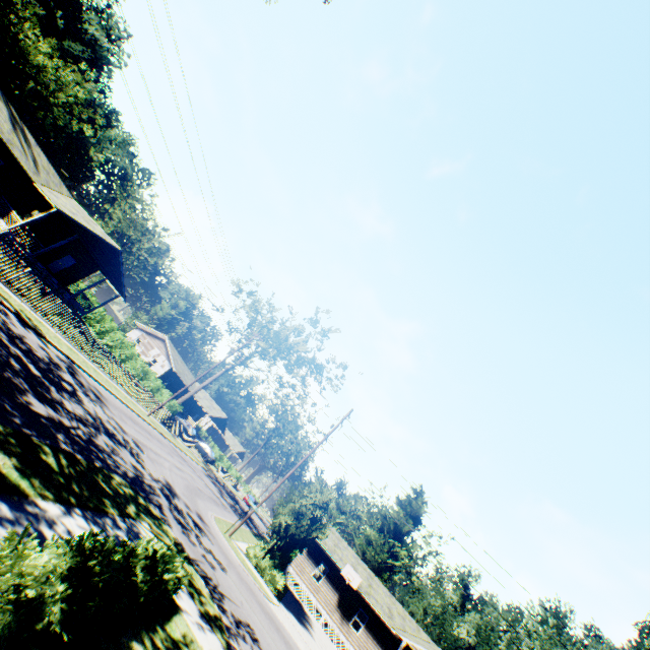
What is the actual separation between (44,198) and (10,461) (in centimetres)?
3146

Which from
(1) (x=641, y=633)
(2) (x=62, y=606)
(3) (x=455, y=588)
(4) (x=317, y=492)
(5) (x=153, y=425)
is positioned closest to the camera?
(2) (x=62, y=606)

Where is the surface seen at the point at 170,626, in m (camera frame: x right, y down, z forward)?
(-3.45, 6.70, 7.23)

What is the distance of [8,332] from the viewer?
11.6 m

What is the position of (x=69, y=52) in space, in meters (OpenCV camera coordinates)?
(-44.01, -46.99, 56.00)

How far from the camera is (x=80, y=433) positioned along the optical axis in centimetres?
1086

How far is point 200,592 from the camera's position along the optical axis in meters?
9.84

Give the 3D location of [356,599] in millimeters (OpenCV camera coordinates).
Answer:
(2990, 25676, 30375)

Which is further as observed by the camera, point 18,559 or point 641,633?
point 641,633

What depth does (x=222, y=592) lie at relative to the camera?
39.5 ft

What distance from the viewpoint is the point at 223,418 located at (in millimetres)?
59812

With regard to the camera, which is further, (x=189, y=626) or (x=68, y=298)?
(x=68, y=298)

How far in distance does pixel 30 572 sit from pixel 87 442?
8.63 metres

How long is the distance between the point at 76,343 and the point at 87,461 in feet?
48.8

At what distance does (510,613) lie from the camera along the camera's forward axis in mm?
61844

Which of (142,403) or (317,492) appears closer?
(317,492)

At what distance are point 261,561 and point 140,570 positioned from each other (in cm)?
1834

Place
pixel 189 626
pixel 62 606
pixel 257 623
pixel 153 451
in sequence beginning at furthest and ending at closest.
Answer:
pixel 153 451, pixel 257 623, pixel 189 626, pixel 62 606

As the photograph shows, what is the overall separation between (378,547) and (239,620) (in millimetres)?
36991

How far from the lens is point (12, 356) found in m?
10.3

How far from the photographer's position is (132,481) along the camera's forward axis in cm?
1190

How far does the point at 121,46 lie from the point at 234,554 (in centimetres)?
8980

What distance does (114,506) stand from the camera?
346 inches
